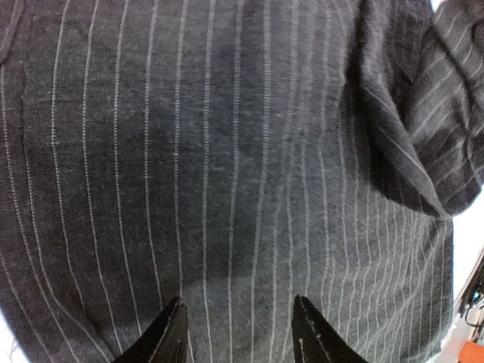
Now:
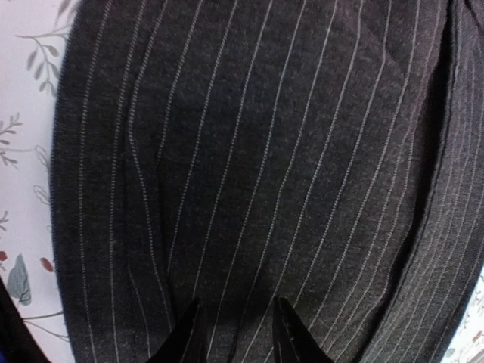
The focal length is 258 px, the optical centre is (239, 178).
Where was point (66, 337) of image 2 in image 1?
out of view
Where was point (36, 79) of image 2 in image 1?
out of view
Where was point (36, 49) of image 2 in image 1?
out of view
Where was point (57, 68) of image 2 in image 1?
out of view
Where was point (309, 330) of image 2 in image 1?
on the gripper
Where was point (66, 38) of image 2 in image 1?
out of view
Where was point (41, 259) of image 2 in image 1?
out of view
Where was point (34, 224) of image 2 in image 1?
out of view
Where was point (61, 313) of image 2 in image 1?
out of view
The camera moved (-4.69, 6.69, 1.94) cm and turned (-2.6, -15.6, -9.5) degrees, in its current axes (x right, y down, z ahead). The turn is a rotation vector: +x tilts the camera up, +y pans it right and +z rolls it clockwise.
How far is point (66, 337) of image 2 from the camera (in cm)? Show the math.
Same point in image 1: out of view, so can't triangulate
Estimated depth ≈ 9.7 cm
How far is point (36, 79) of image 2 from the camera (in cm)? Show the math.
Same point in image 1: out of view, so can't triangulate
Estimated depth ≈ 7.7 cm
